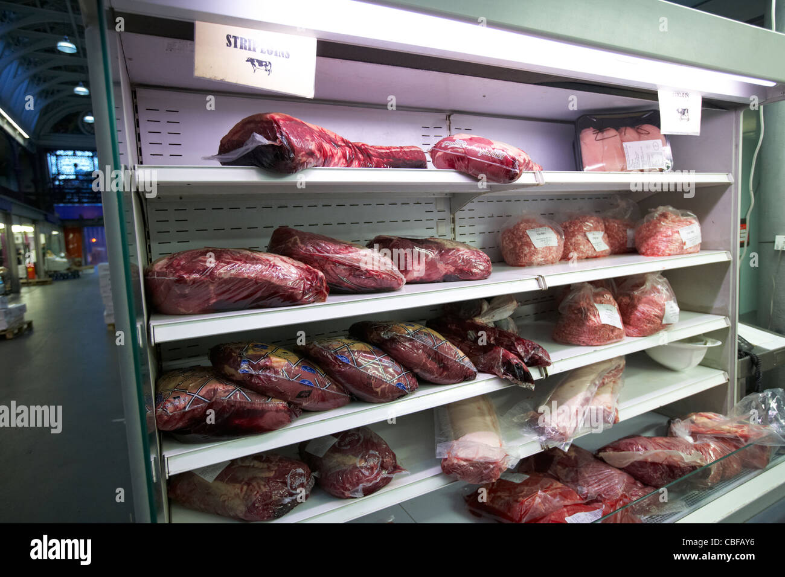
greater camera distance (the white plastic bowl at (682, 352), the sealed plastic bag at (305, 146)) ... white plastic bowl
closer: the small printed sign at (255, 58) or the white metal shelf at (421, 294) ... small printed sign
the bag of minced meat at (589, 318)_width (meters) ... 0.2
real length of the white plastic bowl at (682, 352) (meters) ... 0.3
